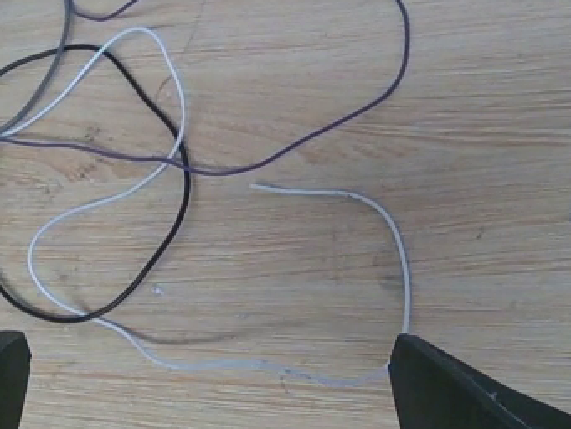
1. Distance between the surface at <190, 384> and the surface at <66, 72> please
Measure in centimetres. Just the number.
18.0
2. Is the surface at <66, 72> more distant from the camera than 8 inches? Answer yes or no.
yes
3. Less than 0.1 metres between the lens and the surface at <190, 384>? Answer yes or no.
no
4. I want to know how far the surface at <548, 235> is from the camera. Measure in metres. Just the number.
0.266
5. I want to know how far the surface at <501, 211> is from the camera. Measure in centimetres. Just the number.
27.3
